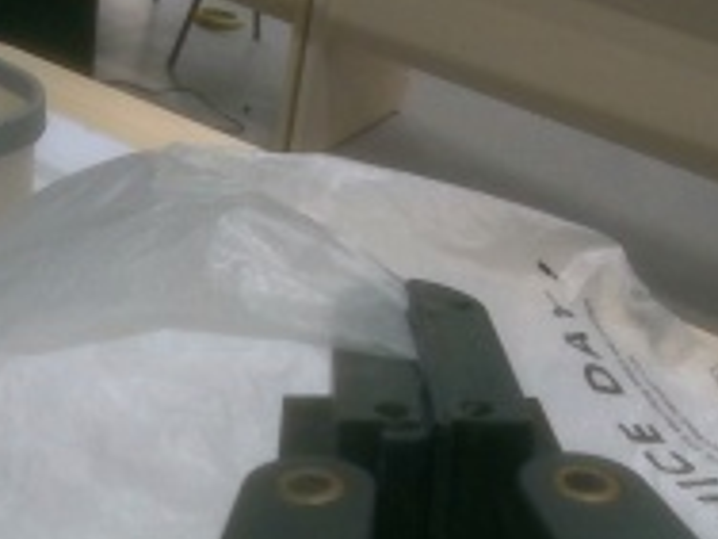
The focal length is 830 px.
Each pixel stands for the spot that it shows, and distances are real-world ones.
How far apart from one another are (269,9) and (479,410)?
5.877ft

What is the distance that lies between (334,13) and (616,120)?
0.604 meters

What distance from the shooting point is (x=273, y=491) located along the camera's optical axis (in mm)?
68

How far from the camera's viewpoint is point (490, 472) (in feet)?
0.258

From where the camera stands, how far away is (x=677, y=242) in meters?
2.036

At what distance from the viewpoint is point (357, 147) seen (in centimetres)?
212.1

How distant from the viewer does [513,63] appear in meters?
1.594

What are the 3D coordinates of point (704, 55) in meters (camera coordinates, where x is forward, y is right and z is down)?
(1.437, 0.585, -0.362)

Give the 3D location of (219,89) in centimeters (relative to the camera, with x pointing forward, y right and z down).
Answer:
(223.8, -37.6, -48.2)

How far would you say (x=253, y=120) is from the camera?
2.119 meters

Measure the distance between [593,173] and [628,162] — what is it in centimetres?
16.9

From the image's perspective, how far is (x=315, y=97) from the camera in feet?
6.179

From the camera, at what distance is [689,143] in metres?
1.518

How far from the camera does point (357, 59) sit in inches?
77.99

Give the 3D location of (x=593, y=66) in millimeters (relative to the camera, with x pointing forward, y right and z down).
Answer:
(1531, 424, -366)
